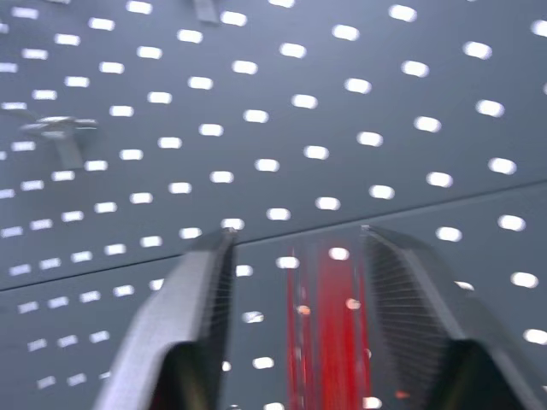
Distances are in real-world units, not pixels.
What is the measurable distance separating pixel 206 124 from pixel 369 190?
8.8 cm

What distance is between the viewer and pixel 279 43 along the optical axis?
0.543 feet

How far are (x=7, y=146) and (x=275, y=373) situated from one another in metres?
0.191

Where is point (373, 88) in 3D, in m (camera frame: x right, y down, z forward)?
(0.047, -0.055, 0.157)

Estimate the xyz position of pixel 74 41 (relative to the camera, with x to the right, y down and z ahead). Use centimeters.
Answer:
(-10.8, -9.0, 18.1)

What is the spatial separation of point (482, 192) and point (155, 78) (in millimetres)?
168

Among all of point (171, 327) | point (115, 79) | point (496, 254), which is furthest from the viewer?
point (115, 79)

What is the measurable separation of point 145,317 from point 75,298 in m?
0.153

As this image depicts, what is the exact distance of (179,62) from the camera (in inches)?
6.86

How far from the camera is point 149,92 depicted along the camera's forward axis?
0.177 metres

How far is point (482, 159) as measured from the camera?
147 millimetres

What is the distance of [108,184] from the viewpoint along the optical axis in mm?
182

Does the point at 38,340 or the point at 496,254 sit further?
the point at 38,340

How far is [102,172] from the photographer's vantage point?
0.183 meters

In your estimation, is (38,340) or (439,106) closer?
(439,106)

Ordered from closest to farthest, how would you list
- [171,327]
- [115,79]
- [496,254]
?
[171,327] → [496,254] → [115,79]

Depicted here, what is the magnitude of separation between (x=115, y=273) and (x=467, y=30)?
210 mm

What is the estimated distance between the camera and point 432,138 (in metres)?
0.151

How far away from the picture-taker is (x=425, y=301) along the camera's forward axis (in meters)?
0.066

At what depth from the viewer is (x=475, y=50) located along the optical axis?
147 mm

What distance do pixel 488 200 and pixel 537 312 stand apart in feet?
0.161

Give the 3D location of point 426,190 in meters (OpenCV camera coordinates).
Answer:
(0.069, -0.007, 0.151)
